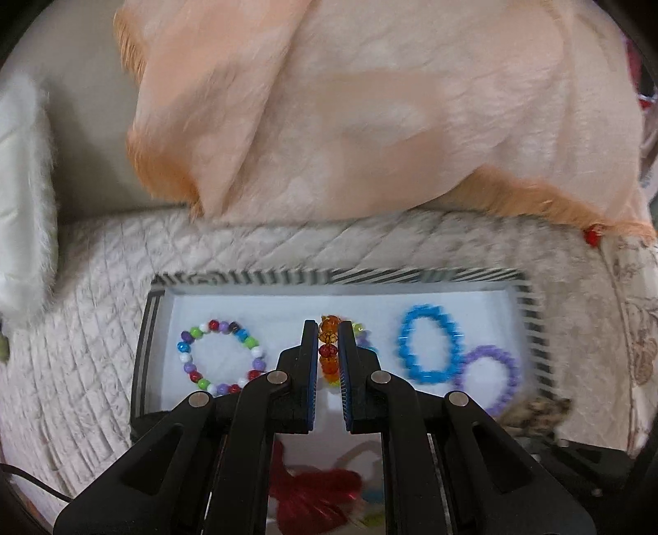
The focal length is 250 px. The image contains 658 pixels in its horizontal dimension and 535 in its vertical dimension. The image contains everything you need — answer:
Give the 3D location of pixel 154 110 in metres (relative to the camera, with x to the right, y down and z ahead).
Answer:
(-0.128, -0.120, 0.130)

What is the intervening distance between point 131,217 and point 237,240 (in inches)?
8.09

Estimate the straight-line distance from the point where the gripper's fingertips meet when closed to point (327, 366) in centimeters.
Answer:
2.2

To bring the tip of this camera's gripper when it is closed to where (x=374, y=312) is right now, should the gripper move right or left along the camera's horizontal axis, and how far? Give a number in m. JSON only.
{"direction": "right", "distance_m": 0.040}

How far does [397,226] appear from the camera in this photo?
0.256 meters

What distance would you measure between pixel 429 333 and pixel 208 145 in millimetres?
244

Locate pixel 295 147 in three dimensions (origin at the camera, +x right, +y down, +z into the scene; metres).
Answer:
(-0.026, -0.107, 0.203)

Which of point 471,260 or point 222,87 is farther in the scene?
point 471,260

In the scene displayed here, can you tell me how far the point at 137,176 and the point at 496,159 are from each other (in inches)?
12.77

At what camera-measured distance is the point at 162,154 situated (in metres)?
0.170

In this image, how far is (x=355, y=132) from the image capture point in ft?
0.601

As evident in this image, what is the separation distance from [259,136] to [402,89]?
12.4 cm

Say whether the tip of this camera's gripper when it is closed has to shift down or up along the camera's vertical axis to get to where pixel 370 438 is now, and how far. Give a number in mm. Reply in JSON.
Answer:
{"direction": "down", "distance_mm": 87}

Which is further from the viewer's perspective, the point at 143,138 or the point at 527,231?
the point at 527,231

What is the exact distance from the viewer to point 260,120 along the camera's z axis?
181mm

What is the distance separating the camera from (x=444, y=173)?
192 millimetres

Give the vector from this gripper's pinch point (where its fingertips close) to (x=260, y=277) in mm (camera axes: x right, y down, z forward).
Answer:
(-49, -29, 58)

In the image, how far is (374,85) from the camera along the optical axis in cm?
15.2

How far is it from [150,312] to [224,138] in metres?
0.155

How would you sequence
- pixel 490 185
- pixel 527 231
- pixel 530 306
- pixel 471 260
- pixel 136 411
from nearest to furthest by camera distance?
pixel 136 411
pixel 530 306
pixel 490 185
pixel 471 260
pixel 527 231

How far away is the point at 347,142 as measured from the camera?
19.1 cm

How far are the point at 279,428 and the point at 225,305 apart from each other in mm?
156

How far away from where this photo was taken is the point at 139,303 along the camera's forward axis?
0.207 meters

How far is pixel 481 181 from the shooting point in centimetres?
20.1

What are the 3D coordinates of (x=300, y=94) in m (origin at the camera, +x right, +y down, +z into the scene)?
(-0.020, -0.140, 0.167)

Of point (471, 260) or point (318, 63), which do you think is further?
point (471, 260)

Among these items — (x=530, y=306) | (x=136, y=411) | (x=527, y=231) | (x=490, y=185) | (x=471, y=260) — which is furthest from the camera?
(x=527, y=231)
